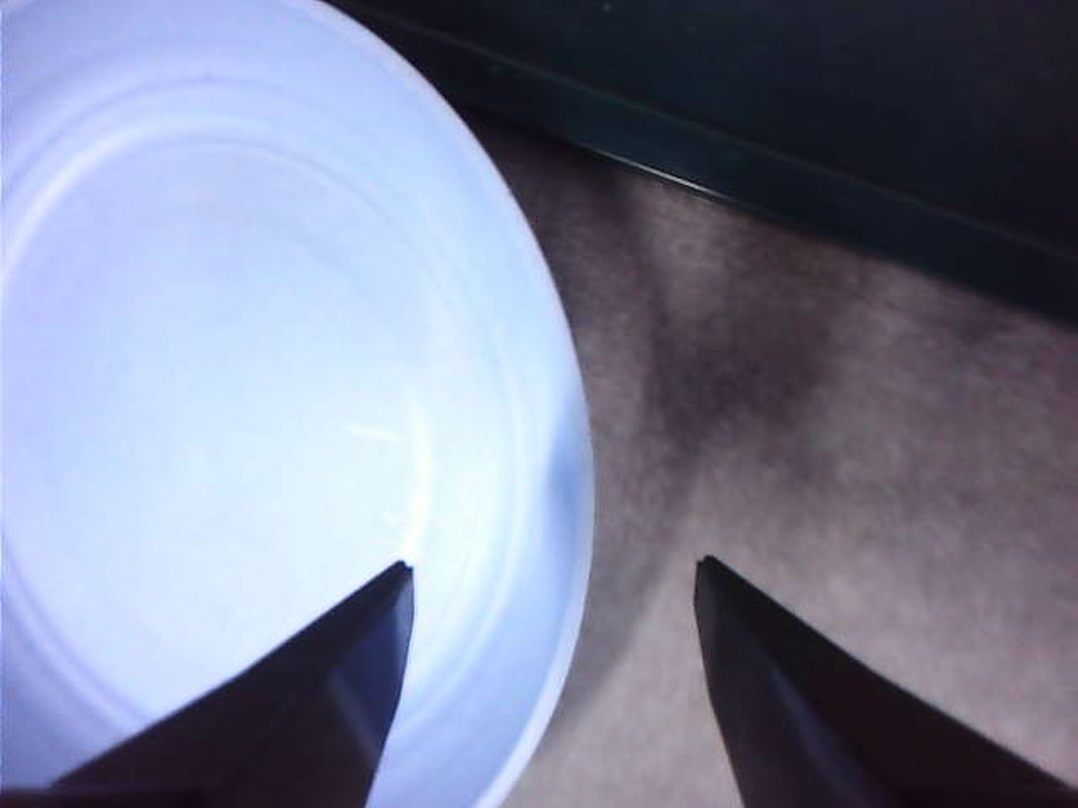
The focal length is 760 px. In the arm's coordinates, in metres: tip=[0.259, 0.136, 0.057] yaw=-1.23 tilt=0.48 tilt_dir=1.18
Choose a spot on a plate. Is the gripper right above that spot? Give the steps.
Plate: at (293, 377)
Where the gripper would land: (578, 567)
Offset right in the picture ≈ -0.074 m
Offset up in the picture ≈ 0.031 m
Picture right, in the arm's axes = (cos(yaw), sin(yaw)) = (cos(-1.23), sin(-1.23)) = (0.334, -0.942)
Picture up, in the arm's axes = (-sin(yaw), cos(yaw)) = (0.942, 0.334)
Move = offset right * picture right + offset up * picture up = -0.074 * (0.334, -0.942) + 0.031 * (0.942, 0.334) = (0.004, 0.080) m
Goal = tip + move = (0.259, 0.136) + (0.004, 0.080) = (0.263, 0.216) m
Length of the move = sqrt(0.004^2 + 0.080^2) = 0.080 m
Lined up (within 0.02 m)? 0.080 >= 0.02, so no
